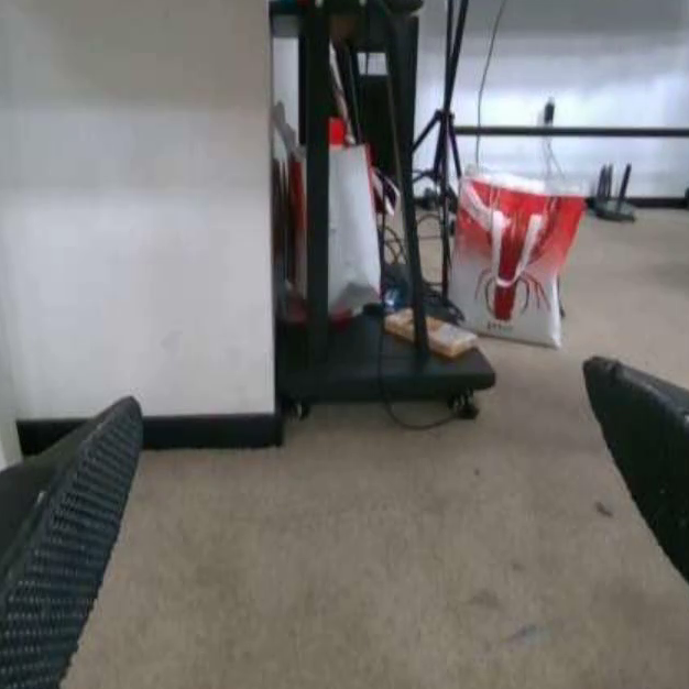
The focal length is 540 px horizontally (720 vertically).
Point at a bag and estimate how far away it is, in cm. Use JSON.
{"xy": [518, 223], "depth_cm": 126.8}
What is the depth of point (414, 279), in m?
1.005
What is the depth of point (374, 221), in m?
1.106
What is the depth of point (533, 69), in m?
2.764
